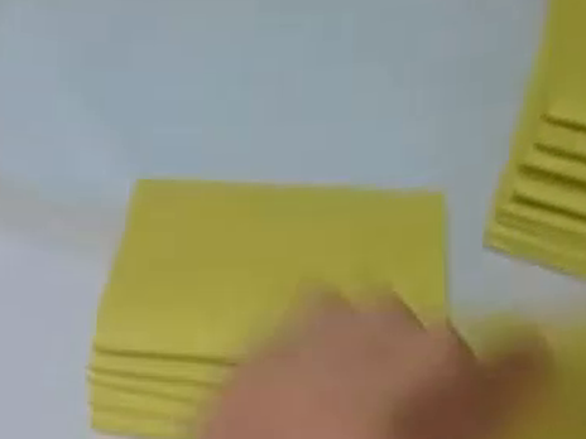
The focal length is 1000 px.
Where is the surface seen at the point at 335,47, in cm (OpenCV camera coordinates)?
(2.7, -11.7, 69.1)

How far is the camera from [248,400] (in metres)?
0.29

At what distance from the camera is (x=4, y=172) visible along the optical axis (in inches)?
24.95

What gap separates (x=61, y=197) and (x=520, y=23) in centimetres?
31.8

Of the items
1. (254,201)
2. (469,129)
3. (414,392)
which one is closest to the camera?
(414,392)

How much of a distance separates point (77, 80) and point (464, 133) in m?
0.26

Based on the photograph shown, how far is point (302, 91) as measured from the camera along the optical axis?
0.69 meters

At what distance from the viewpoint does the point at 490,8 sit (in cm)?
67.1

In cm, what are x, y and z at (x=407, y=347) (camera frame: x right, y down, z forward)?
(3.2, 3.7, 29.2)

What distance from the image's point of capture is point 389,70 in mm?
685

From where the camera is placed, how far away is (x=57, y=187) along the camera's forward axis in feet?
2.12

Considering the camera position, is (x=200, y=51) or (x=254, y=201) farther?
(x=200, y=51)

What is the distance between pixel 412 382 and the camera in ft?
0.93

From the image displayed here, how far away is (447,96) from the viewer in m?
0.67

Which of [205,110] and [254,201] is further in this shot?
[205,110]

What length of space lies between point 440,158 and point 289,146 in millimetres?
99

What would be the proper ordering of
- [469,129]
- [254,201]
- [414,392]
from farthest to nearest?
[469,129]
[254,201]
[414,392]

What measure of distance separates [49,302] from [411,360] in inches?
15.47

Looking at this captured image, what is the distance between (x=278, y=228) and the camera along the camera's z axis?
20.62 inches

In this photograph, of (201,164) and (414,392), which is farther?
(201,164)

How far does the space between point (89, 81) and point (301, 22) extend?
0.15 m

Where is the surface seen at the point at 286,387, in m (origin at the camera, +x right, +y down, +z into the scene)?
(-0.003, 0.048, 0.286)

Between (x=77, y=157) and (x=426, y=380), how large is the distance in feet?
1.39
